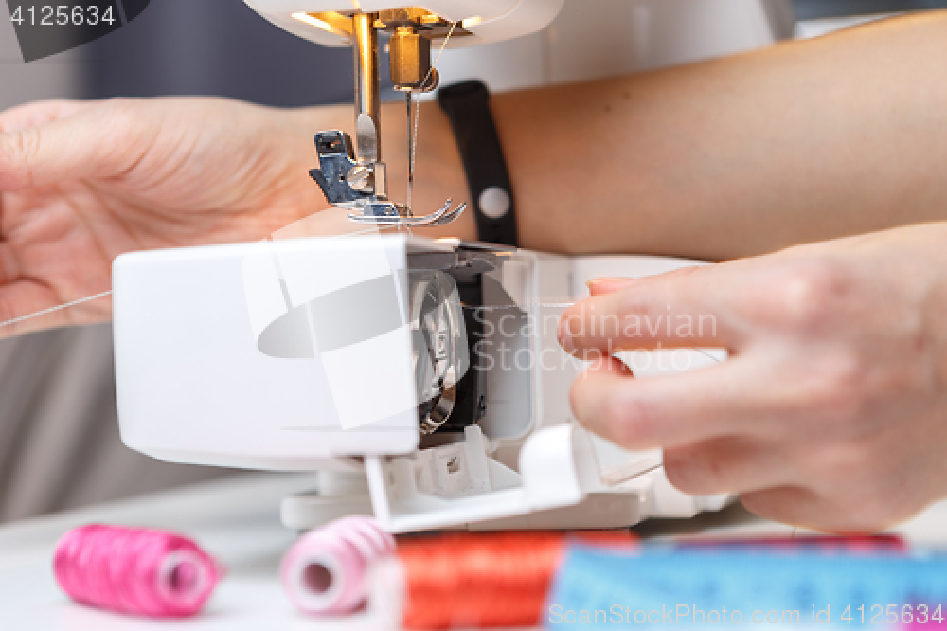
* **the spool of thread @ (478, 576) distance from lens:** 24.2 centimeters
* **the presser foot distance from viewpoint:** 32.2 centimeters
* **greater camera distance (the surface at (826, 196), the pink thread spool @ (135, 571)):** The surface at (826, 196)
